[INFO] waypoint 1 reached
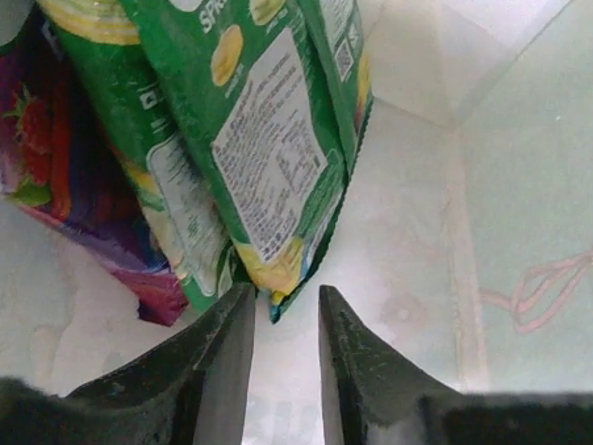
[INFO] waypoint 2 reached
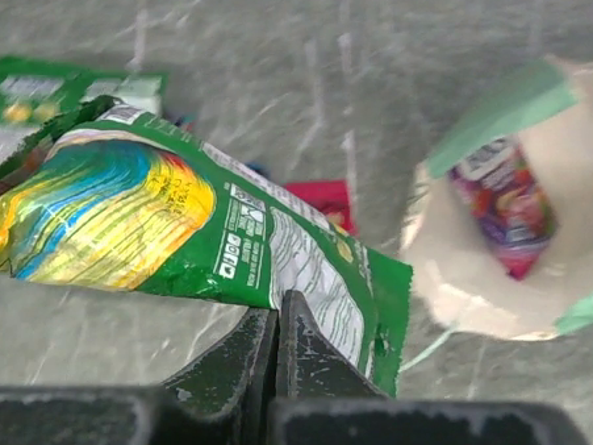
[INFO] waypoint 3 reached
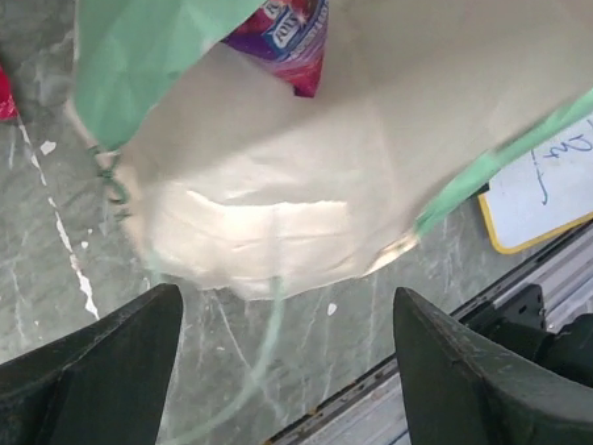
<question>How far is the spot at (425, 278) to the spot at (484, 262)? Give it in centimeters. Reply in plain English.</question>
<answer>That's roughly 9.5cm.</answer>
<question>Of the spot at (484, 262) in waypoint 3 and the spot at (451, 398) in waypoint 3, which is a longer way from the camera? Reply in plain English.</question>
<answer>The spot at (484, 262) in waypoint 3, it's more distant.</answer>
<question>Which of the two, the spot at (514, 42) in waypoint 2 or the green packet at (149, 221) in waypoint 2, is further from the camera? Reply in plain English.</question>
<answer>It would be the spot at (514, 42) in waypoint 2.</answer>
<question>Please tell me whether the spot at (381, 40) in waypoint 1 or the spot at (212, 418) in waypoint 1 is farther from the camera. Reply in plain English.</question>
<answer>The spot at (381, 40) in waypoint 1 sits farther back.</answer>
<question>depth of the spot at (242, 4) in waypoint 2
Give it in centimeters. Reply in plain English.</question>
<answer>Estimated at 57.4cm.</answer>
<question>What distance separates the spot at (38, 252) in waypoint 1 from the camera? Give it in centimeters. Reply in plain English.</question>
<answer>I'd estimate 21.7cm.</answer>
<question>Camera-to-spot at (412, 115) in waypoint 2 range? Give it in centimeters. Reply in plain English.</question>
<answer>Looks like 57.8cm.</answer>
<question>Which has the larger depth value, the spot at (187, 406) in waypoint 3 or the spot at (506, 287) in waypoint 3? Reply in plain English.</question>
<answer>The spot at (506, 287) in waypoint 3, by depth.</answer>
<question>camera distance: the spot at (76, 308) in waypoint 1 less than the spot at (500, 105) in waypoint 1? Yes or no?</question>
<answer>Yes.</answer>
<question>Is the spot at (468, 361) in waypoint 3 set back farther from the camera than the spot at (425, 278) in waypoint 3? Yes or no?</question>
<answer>No.</answer>
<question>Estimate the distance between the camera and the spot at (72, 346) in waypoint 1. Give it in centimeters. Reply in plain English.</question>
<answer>Depth: 22.2cm.</answer>
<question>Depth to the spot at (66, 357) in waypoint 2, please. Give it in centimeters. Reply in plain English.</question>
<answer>Maybe 48.3cm.</answer>
